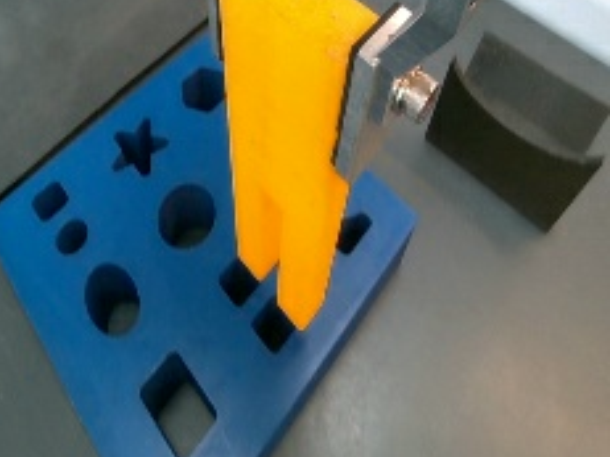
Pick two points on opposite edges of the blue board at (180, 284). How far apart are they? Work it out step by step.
Real size ≈ 23.3 cm
Edge pixels: (39, 171), (311, 390)
Apparent size = √((311 - 39)² + (390 - 171)²) = 349 px
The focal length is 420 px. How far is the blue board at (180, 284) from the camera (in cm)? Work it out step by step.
Distance from the camera = focal length × real size / apparent size = 420 × 23.3 / 349 = 28.0 cm
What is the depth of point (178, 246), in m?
0.34
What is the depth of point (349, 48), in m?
0.12
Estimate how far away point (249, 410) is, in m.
0.24
